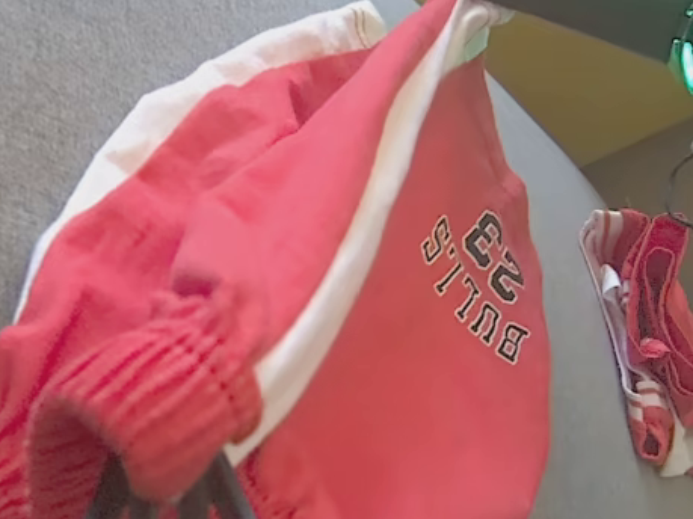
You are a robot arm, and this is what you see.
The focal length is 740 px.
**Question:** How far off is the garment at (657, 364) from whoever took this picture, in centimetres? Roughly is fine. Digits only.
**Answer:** 51

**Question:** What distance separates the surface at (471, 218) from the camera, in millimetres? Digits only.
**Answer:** 319

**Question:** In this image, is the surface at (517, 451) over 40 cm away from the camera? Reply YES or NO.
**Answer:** NO

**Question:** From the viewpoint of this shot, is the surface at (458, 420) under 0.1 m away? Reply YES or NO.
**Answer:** NO

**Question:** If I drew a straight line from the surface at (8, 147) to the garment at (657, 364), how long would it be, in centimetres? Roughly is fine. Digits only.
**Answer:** 45

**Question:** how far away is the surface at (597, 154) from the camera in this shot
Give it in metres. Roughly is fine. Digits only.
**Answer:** 0.97

